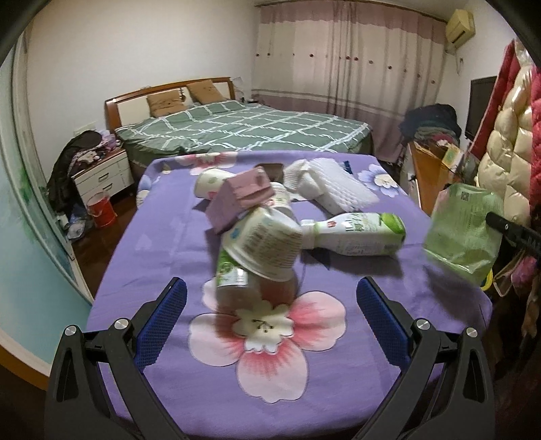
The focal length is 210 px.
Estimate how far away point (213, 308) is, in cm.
21.5
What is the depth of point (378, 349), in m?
0.171
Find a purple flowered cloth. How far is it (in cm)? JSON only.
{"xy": [320, 373], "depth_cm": 15.9}
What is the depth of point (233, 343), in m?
0.184
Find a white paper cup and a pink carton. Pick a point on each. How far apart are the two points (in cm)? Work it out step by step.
White paper cup: at (265, 242), depth ≈ 20.4 cm
Pink carton: at (247, 190), depth ≈ 21.7 cm
Difference in the image plane ≈ 5.7 cm
Depth difference = 21.7 - 20.4 = 1.3 cm
Distance = sqrt(difference in the image plane^2 + depth difference^2) = sqrt(5.7^2 + 1.3^2) = 5.8 cm
